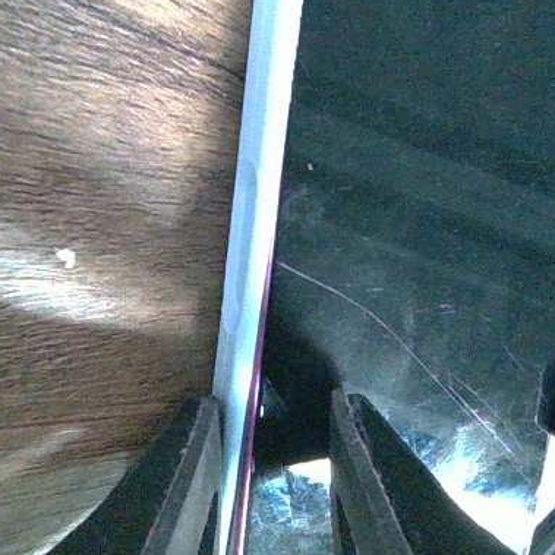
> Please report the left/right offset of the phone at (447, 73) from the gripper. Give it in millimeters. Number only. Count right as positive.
27
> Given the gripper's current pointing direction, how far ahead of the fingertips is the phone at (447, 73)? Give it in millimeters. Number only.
19
